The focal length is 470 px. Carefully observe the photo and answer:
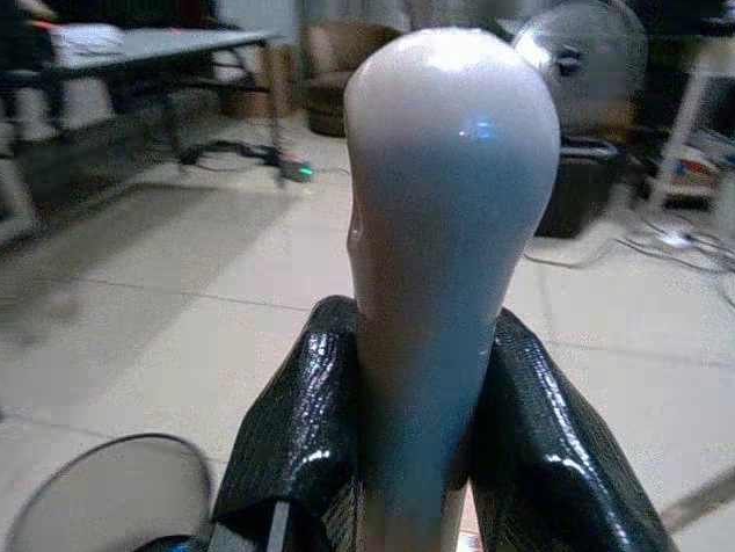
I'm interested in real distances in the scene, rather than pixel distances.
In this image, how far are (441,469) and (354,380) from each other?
2.1 centimetres

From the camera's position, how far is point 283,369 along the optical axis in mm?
67

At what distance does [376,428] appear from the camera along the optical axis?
0.070m

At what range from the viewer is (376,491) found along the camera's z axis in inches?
2.97

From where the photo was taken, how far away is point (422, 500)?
7.5cm

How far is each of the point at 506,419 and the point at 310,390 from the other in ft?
0.085

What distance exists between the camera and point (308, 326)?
2.86 inches

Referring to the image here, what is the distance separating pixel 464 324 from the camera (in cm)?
6.0

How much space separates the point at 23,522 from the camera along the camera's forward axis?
556mm

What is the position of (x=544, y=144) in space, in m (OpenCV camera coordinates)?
(0.022, -0.016, 0.058)

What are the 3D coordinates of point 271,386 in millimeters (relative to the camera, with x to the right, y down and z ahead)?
(-13, 15, 65)

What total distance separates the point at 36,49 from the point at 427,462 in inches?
44.81

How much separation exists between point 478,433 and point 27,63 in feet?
3.700

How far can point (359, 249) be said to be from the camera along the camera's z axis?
0.198 feet

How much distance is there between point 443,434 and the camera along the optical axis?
6.8 cm

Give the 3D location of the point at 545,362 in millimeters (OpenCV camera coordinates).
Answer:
(26, 12, 68)

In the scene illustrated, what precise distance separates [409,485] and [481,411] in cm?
1.7
